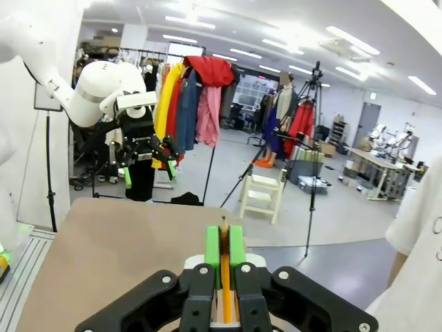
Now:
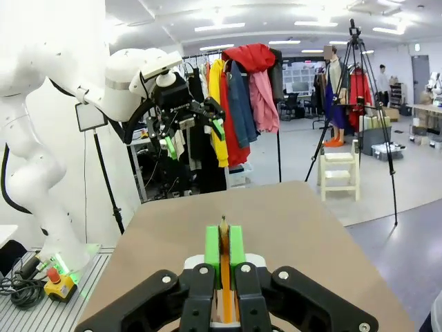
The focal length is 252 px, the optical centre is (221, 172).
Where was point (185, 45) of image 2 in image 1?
[151, 29]
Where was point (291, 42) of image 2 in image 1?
[252, 55]
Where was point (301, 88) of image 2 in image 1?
[247, 101]
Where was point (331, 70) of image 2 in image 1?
[282, 95]
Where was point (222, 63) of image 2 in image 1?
[182, 68]
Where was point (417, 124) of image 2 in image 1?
[350, 166]
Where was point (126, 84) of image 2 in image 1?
[96, 98]
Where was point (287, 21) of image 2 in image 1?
[256, 37]
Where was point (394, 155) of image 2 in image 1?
[318, 191]
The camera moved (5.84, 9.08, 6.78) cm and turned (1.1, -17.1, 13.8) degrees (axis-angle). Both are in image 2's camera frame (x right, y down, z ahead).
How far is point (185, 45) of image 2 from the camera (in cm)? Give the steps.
Same point in image 1: (151, 29)
Lens distortion: too large to triangulate
Depth by eye ≈ 536.7 cm
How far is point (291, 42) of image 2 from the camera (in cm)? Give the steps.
Same point in image 1: (252, 55)
Lens distortion: too large to triangulate
Depth by eye ≈ 516.4 cm
